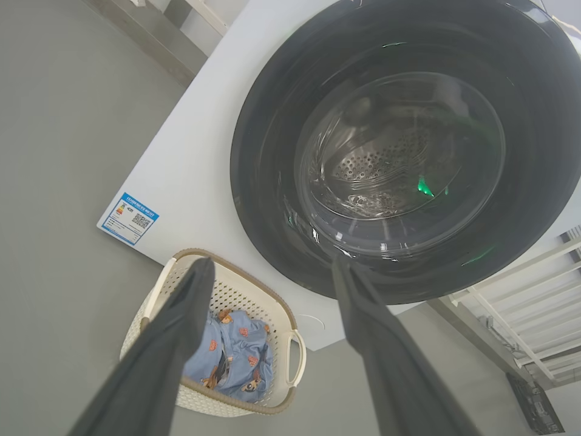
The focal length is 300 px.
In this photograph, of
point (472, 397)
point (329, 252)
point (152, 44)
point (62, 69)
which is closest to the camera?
point (329, 252)

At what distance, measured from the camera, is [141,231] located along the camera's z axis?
1.757 ft

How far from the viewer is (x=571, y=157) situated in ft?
1.280

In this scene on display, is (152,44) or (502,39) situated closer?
(502,39)

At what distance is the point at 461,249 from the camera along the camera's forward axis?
50.3 cm

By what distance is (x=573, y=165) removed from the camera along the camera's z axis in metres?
0.394

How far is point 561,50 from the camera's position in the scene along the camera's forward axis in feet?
1.056

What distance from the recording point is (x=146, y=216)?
1.691 ft

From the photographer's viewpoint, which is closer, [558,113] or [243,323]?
[558,113]

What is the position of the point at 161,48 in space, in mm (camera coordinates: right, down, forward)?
(-442, -578, 990)

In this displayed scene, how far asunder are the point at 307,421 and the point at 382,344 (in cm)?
72.0

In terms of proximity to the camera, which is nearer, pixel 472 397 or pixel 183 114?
pixel 183 114

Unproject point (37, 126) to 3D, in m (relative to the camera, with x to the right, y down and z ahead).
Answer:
(-0.517, -0.187, 0.580)

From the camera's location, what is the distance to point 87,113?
69.8cm

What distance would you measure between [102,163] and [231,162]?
40.7 centimetres

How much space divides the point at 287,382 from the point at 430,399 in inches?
21.03

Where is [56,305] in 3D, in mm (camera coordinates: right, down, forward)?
(-357, 133, 442)

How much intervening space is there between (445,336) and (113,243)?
1.656m

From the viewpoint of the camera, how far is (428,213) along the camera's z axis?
1.753 feet

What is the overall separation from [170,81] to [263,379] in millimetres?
1025

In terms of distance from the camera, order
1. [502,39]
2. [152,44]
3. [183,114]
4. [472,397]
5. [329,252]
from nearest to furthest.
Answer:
[502,39] < [183,114] < [329,252] < [152,44] < [472,397]

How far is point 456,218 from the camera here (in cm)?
50.1

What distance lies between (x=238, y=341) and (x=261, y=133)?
15.20 inches
